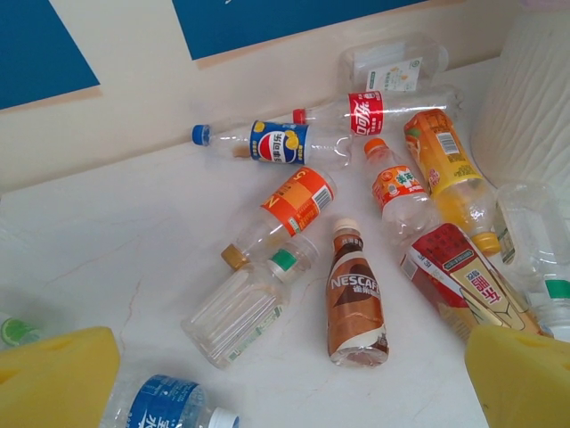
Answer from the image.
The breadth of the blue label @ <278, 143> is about 5.2 cm.
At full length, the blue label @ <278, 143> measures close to 7.6 cm.
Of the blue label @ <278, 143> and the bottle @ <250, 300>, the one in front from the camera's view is the bottle.
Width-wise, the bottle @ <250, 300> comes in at 6.7 cm.
